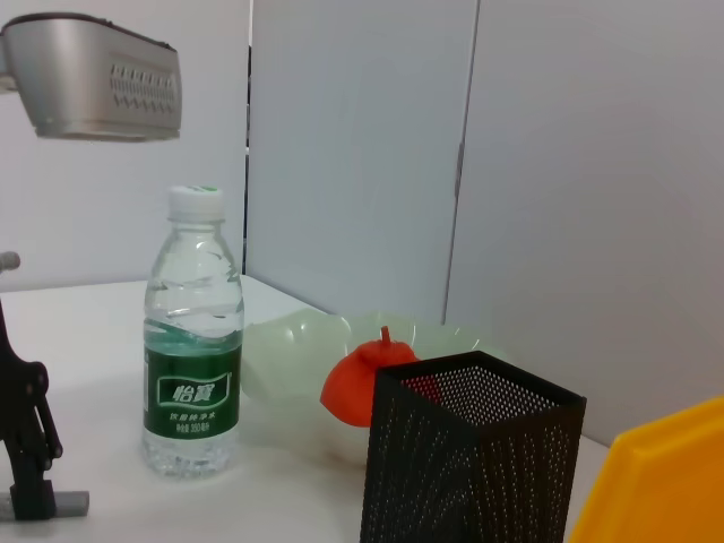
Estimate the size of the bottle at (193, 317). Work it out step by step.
Physical span ≈ 17.8 cm
Edge pixels: (192, 476), (195, 187)
Span in the image = √((195 - 192)² + (476 - 187)²) = 289 px
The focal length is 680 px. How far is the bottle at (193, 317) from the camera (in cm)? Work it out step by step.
Distance = focal length · physical span / span in the image = 680 · 17.8 / 289 = 41.9 cm
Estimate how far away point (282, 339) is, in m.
0.566
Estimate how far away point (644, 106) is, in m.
0.474
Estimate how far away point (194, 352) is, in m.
0.407
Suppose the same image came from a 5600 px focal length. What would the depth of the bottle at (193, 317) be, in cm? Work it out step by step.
Distance = focal length · physical span / span in the image = 5600 · 17.8 / 289 = 344.9 cm
